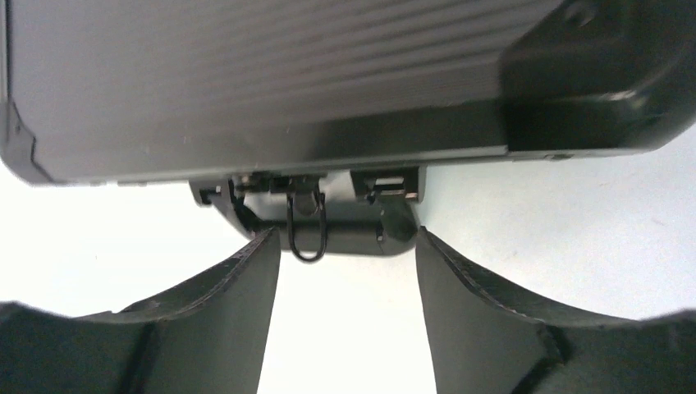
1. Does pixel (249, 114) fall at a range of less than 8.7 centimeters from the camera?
No.
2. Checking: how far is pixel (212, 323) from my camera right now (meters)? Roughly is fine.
0.08 meters.
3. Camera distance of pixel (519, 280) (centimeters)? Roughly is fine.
20 centimeters.
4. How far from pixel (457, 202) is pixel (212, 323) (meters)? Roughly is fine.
0.16 meters.
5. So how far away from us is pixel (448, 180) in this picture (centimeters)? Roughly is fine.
21 centimeters.
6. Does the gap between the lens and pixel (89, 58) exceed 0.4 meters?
No.
